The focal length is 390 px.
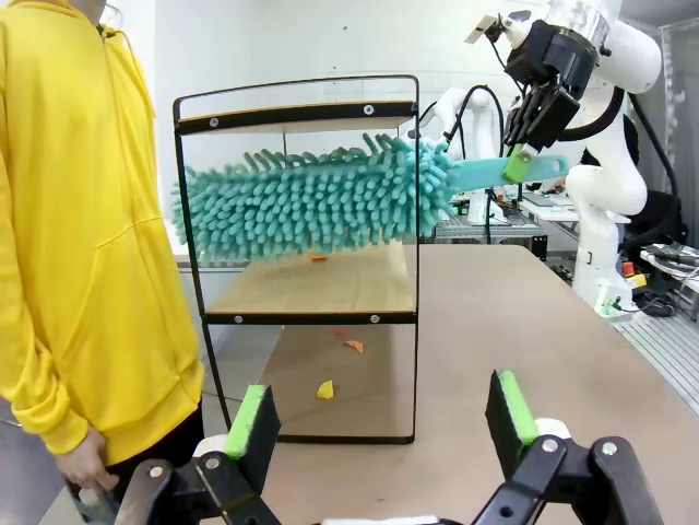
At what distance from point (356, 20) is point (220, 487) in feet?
12.549

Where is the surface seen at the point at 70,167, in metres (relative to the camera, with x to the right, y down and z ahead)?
(-0.302, -0.121, 0.325)

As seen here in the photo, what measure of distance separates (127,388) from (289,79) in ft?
11.375

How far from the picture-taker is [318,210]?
33.1 centimetres

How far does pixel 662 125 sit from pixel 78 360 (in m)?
4.214

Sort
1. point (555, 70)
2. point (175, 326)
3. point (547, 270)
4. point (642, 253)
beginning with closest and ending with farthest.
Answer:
point (555, 70) < point (175, 326) < point (547, 270) < point (642, 253)

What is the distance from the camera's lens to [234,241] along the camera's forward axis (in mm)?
342

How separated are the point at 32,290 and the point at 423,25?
3.703 m

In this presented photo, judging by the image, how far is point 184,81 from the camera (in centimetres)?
190.6

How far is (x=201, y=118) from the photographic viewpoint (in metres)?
0.295

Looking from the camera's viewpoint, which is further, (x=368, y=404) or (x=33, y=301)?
(x=368, y=404)

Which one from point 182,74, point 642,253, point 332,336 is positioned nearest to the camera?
point 332,336

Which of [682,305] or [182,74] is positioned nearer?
[682,305]

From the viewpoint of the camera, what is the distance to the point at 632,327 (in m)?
0.850

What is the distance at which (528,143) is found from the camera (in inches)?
12.88

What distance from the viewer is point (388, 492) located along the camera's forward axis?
0.337 metres

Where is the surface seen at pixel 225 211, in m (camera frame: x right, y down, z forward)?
(-0.117, -0.063, 0.332)

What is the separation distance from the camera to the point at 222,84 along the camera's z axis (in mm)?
2459

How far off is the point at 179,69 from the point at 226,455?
2330 millimetres

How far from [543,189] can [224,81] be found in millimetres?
2494

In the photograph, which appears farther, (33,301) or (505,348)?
(505,348)

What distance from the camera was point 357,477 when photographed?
0.359 m

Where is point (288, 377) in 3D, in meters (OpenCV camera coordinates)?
(-0.096, 0.132, 0.531)
